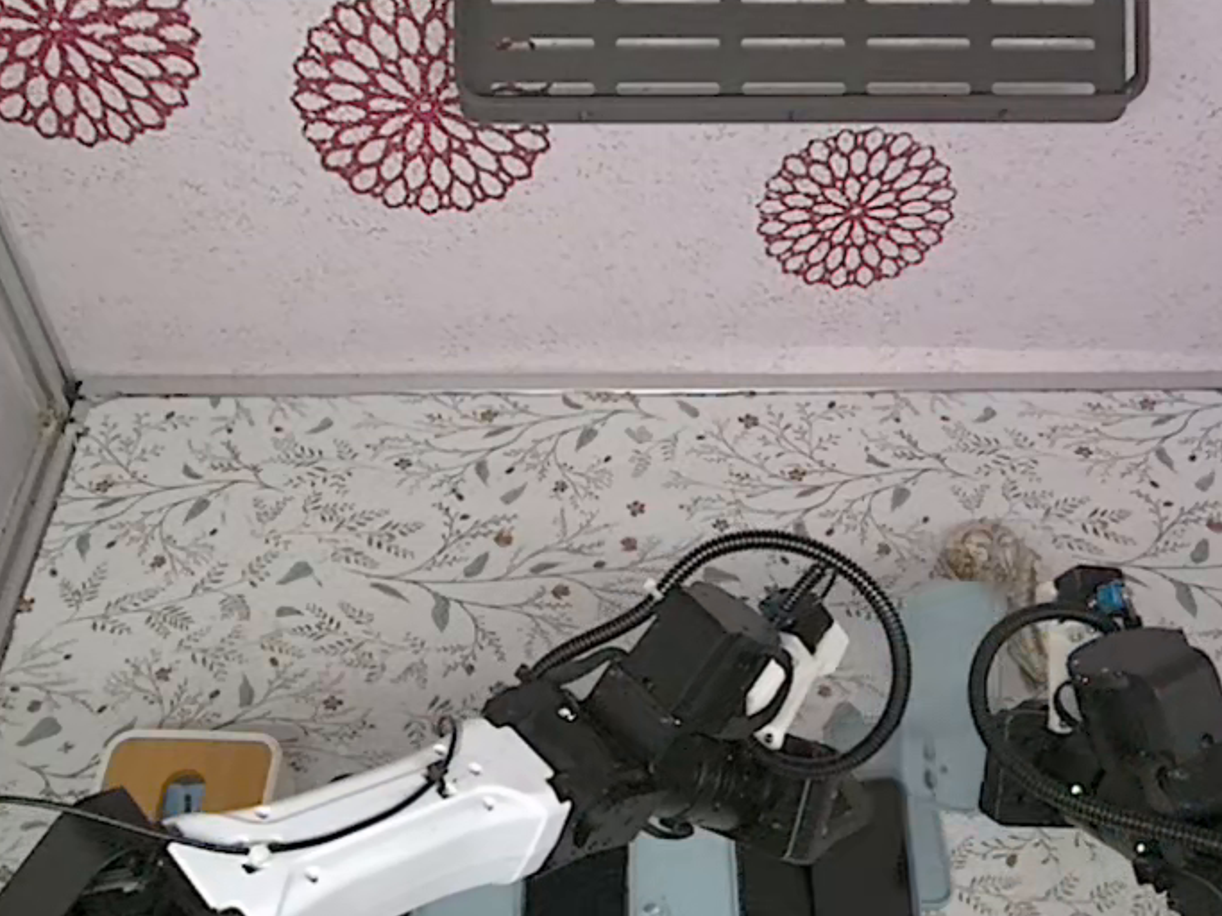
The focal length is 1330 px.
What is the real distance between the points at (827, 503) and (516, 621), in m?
0.292
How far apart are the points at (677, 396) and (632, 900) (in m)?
0.493
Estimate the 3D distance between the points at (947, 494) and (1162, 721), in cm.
56.4
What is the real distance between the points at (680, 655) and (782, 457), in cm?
55.5
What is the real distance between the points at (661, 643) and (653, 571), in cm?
44.0
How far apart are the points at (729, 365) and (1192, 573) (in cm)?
45.0
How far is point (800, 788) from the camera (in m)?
0.730
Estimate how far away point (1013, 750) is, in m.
0.739
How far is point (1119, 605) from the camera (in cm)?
72.0
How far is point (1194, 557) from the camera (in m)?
1.119
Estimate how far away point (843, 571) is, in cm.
65.3
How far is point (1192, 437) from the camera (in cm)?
120.2
